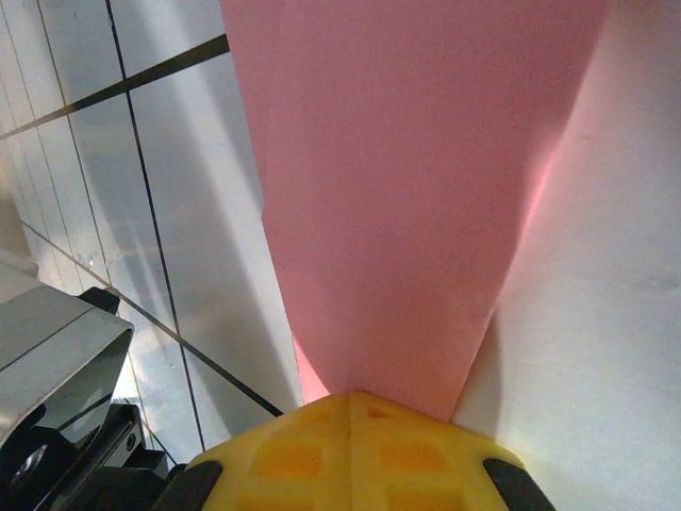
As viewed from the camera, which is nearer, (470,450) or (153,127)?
(470,450)

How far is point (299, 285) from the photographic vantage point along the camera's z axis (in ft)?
0.311

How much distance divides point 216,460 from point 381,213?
47mm

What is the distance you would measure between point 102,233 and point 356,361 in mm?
198

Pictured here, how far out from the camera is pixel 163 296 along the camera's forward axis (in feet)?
0.584

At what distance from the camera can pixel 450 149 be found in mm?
58

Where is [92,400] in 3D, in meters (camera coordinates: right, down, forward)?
(-0.062, 0.035, 0.105)

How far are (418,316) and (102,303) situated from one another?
3.45 inches

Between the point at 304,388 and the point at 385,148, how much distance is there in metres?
0.066

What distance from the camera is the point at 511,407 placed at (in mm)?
64

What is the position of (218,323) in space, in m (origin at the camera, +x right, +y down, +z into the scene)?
(-0.041, 0.021, 0.141)

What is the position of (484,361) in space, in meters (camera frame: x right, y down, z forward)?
(0.023, 0.016, 0.066)

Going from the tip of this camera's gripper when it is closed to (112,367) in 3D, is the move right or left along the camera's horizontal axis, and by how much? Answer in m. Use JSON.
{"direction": "left", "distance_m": 0.058}

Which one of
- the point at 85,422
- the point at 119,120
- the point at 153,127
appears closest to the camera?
the point at 85,422

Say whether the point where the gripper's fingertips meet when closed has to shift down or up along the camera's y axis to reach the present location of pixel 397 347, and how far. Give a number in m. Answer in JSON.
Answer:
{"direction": "up", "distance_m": 0.018}

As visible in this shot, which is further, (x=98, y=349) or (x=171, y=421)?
(x=171, y=421)

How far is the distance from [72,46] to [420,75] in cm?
18.8

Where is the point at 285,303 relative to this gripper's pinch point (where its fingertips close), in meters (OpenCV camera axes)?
(-0.015, -0.024, 0.009)

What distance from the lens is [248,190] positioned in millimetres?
104

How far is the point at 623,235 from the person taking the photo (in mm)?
47

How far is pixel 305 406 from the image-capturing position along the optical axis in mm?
82

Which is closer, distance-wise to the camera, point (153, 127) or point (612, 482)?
point (612, 482)

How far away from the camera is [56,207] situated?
314mm

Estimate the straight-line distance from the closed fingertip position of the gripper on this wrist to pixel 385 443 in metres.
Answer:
0.025

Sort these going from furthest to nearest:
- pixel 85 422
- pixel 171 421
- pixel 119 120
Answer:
pixel 171 421, pixel 119 120, pixel 85 422

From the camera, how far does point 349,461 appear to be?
0.063 metres

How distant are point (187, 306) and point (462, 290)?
0.401ft
